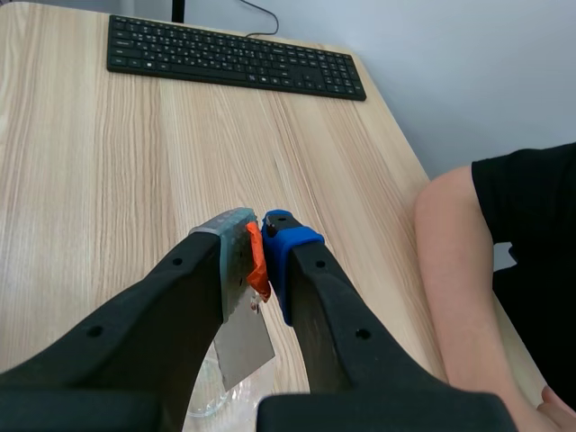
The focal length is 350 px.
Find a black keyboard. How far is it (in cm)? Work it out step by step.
Position in the image: (235, 56)
Endpoints: (107, 43), (358, 72)
Apparent span = √((358 − 107)² + (72 − 43)²) = 253 px
True span ≈ 41.3 cm
Depth = focal length × true span / apparent span = 350 × 41.3 / 253 = 57.1 cm
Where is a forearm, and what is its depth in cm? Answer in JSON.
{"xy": [459, 298], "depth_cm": 38.1}
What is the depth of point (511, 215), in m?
0.410
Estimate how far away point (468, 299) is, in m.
0.378
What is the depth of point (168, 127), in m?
0.458
